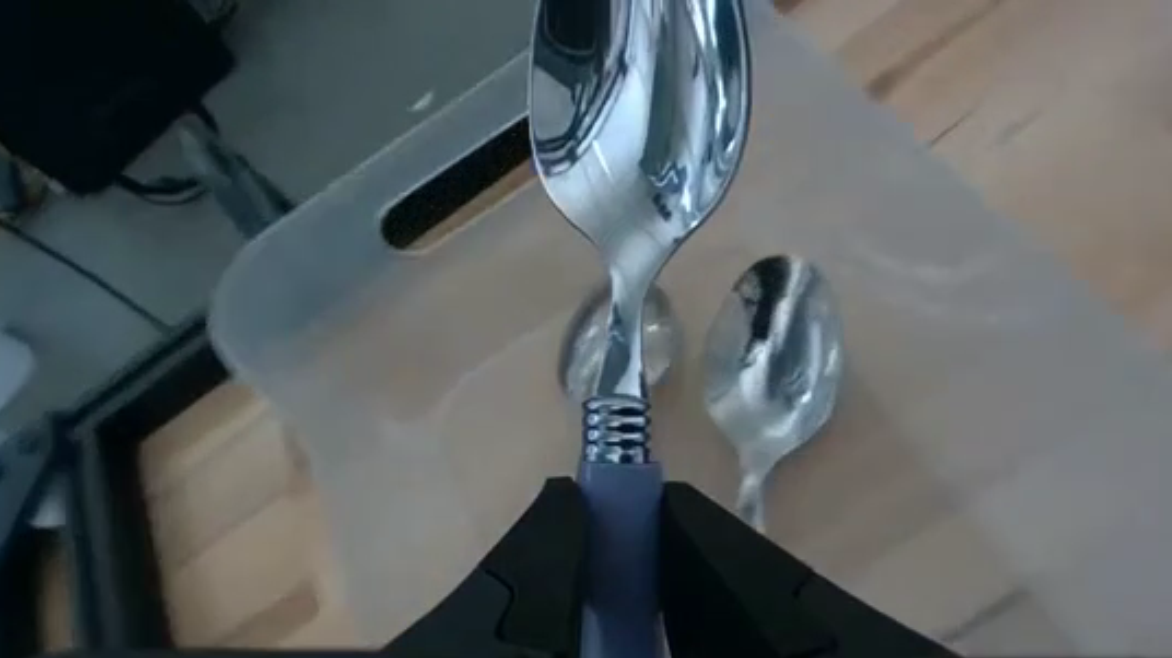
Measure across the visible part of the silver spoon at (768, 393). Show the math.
True span ≈ 3.2 cm
Opposite edges: (705, 393), (836, 393)
Apparent span = 836 − 705 = 131 px
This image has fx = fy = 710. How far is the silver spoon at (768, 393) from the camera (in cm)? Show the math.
Distance = focal length × true span / apparent span = 710 × 3.2 / 131 = 17.3 cm
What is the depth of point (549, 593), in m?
0.070
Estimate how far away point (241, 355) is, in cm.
25.4
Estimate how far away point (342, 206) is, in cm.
25.0
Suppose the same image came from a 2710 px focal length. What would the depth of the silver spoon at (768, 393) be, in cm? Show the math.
Distance = focal length × true span / apparent span = 2710 × 3.2 / 131 = 66.2 cm
